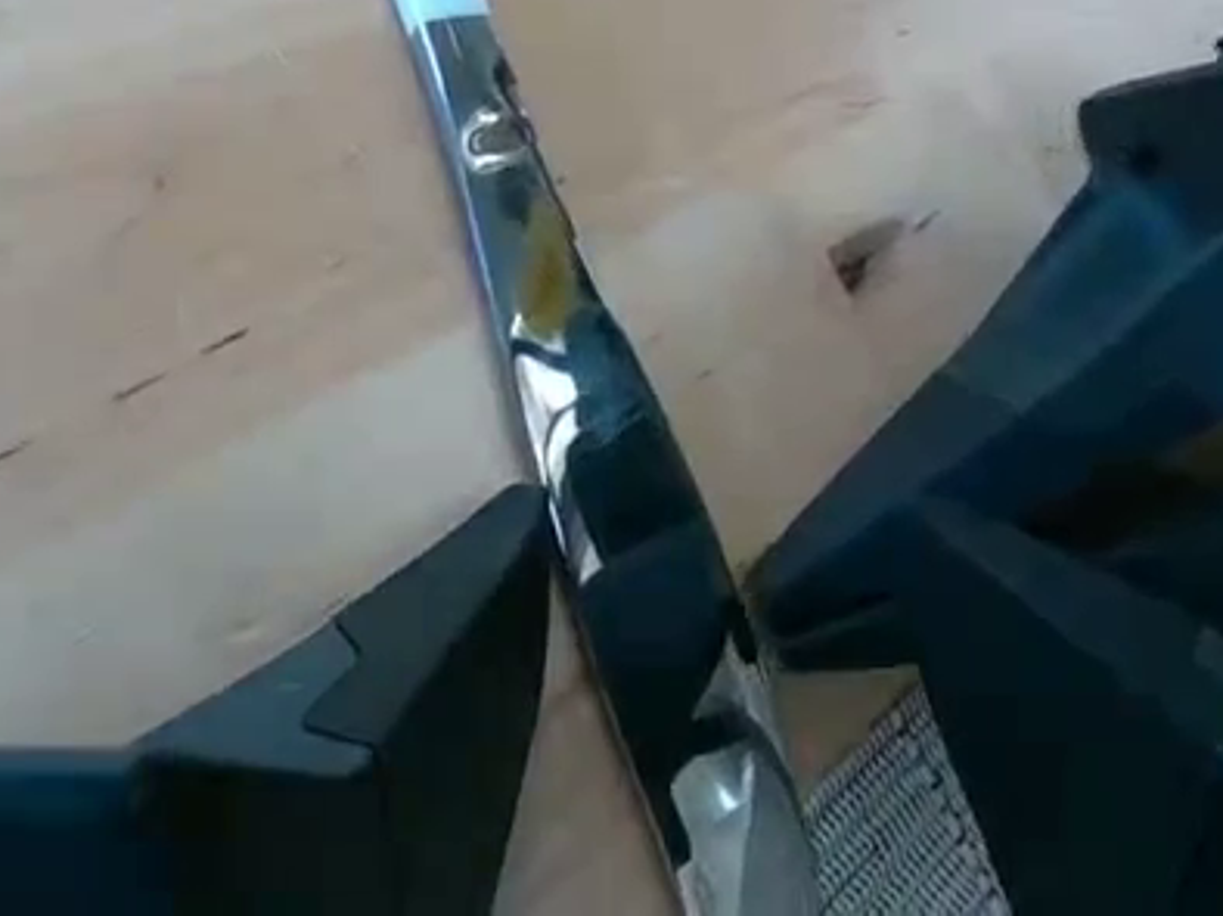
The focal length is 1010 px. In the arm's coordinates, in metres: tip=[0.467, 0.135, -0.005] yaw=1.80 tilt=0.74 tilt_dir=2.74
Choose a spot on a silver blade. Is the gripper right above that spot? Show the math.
Silver blade: at (665, 631)
Spot straight below the gripper: (722, 543)
Error right in the image ≈ -0.008 m
Error up in the image ≈ -0.009 m
Image right, in the arm's axes = (cos(yaw), sin(yaw)) = (cos(1.80), sin(1.80)) = (-0.227, 0.974)
Image up, in the arm's axes = (-sin(yaw), cos(yaw)) = (-0.974, -0.227)
Move = error right · image right + error up · image up = -0.008 · (-0.227, 0.974) + (-0.009) · (-0.974, -0.227) = (0.011, -0.006) m
Target = tip + move = (0.467, 0.135) + (0.011, -0.006) = (0.478, 0.129) m
Distance to move = √(0.011² + (-0.006)²) = 0.013 m
Lined up (within 0.02 m)? 0.013 < 0.02, so yes
